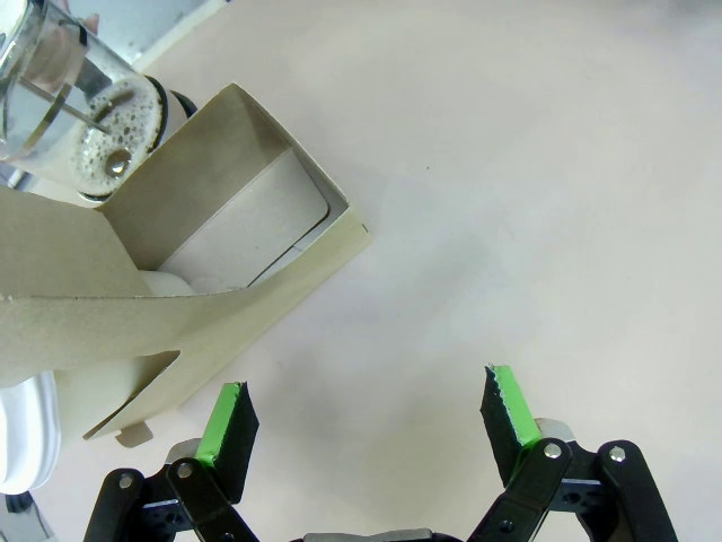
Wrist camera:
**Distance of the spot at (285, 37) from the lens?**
27.2 cm.

